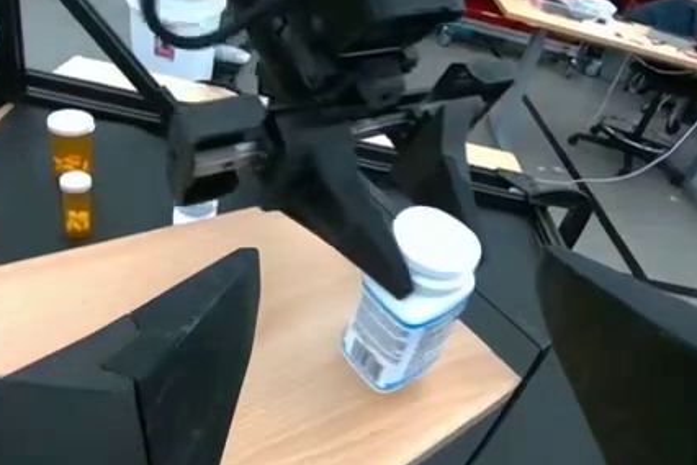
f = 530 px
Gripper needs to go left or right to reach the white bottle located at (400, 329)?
right
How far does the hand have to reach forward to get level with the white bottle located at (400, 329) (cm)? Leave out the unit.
9.5
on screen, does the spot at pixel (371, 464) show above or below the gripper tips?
below
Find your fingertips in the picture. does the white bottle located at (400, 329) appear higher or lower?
lower
